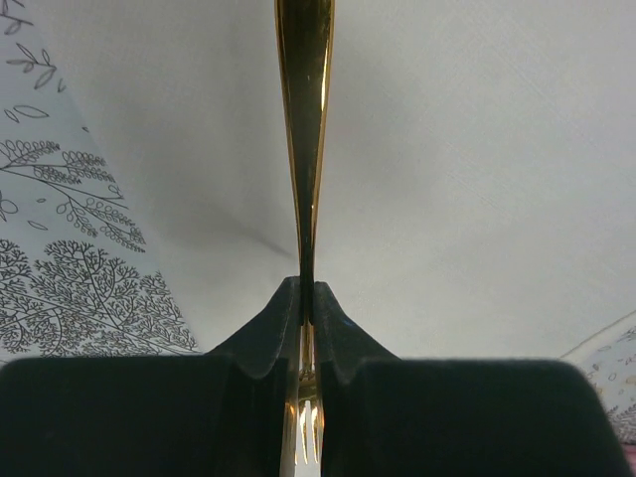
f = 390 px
Which would the camera see as farther away: the spot at column 481, row 264 or the spot at column 128, row 82? Answer: My answer is the spot at column 481, row 264.
Which would the camera see as farther away: the spot at column 137, row 149 or the spot at column 57, row 350? Answer: My answer is the spot at column 57, row 350.
Which would the camera see as farther away: the spot at column 324, row 298 or the spot at column 490, row 157? Answer: My answer is the spot at column 490, row 157.
Distance of the spot at column 128, row 82 relative to the spot at column 490, row 157? Answer: Roughly 13cm.
What is the distance between the spot at column 324, row 298 and the spot at column 137, row 149, measured point to point? Answer: My estimate is 8cm.
What distance separates the spot at column 57, row 350 from the spot at column 374, row 142? Answer: Close to 17cm.
Check: the spot at column 374, row 142 nearer than 10cm to camera? Answer: No
